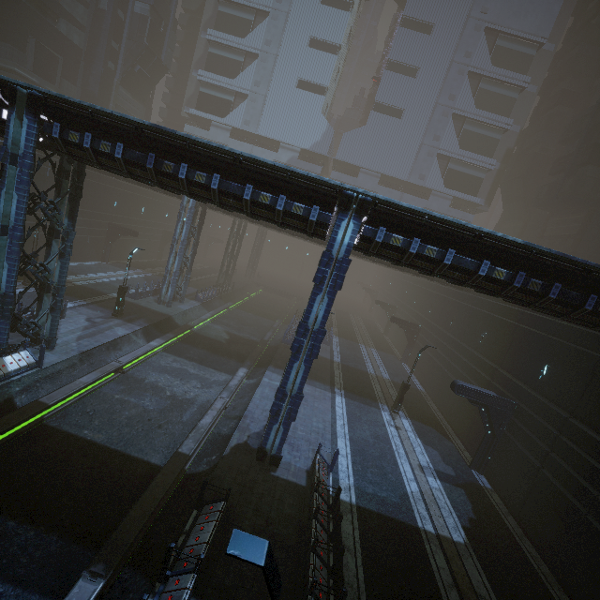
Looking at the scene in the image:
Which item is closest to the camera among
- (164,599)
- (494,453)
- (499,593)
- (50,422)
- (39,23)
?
(164,599)

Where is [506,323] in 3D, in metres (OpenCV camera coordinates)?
(14.05, 1.62, 20.39)

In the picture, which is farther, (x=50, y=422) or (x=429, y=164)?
(x=429, y=164)

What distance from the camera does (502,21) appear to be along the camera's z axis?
43.5 meters

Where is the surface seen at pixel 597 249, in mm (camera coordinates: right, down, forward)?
(32897, -5543, 33156)

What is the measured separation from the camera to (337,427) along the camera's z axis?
1797cm

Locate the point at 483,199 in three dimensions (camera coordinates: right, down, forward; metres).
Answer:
(30.70, -16.88, 50.25)

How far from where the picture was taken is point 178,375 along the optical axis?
20078 millimetres

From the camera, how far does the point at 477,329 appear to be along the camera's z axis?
24.0 meters

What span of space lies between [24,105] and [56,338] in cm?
1115

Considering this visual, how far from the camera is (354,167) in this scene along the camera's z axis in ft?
162

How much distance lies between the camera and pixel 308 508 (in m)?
11.6

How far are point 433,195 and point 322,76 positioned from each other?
2555 cm

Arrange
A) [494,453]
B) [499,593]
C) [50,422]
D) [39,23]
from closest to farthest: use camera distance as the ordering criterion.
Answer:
[499,593], [50,422], [494,453], [39,23]

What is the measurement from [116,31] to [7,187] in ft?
155

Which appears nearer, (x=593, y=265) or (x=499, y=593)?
(x=593, y=265)

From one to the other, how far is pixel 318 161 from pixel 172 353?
43528 mm

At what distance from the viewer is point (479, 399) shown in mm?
17297

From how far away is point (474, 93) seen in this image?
45719 millimetres

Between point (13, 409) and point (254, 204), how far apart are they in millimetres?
13691

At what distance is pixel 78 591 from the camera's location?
7688mm

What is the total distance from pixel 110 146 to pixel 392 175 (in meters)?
44.5

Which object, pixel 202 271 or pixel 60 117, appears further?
pixel 202 271
